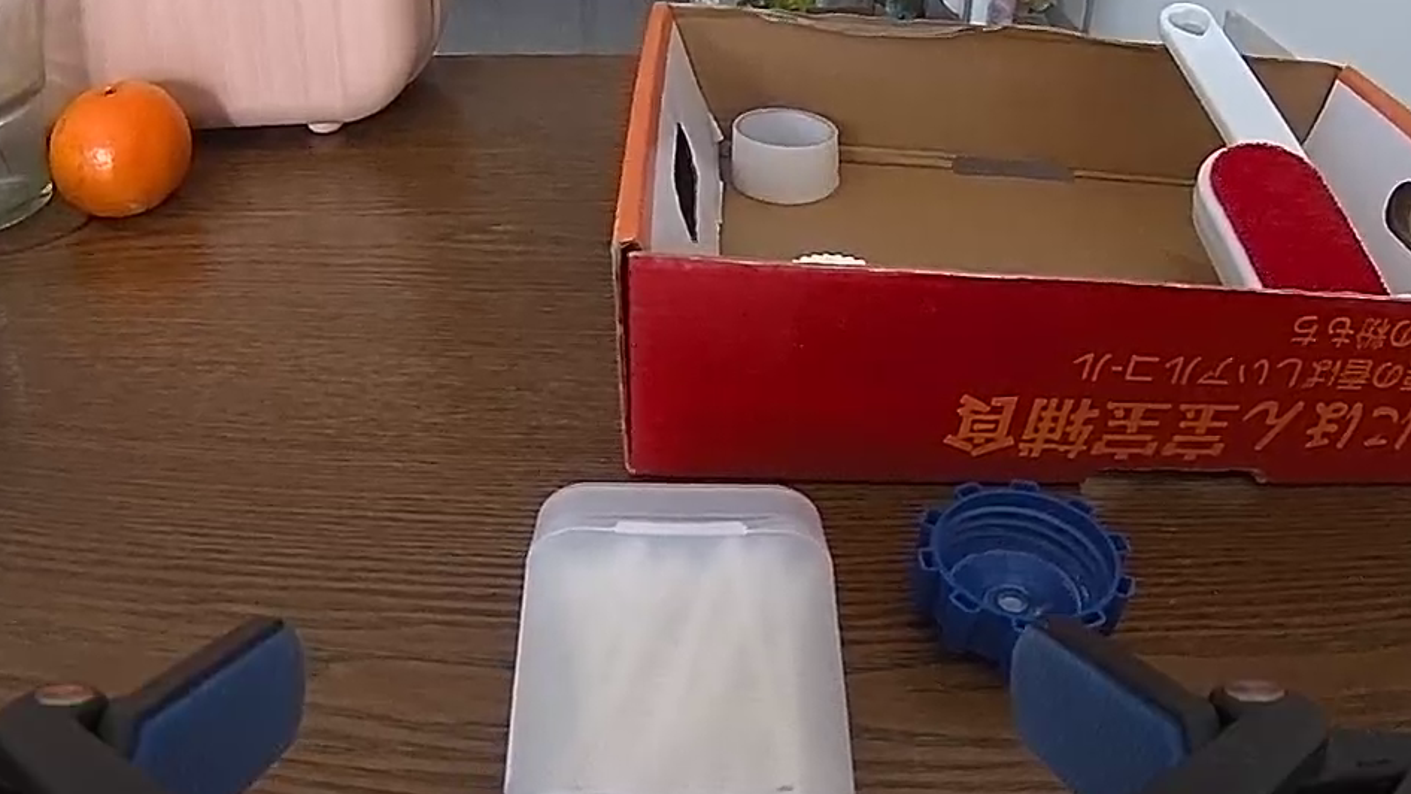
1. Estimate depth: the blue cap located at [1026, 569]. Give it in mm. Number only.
268
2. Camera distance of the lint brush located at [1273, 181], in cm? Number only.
36.5
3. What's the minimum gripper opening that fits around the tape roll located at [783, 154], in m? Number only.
0.045
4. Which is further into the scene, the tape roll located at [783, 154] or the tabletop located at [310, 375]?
tape roll
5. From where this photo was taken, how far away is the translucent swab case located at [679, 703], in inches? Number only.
7.8
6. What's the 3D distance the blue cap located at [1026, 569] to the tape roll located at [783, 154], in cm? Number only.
22.6
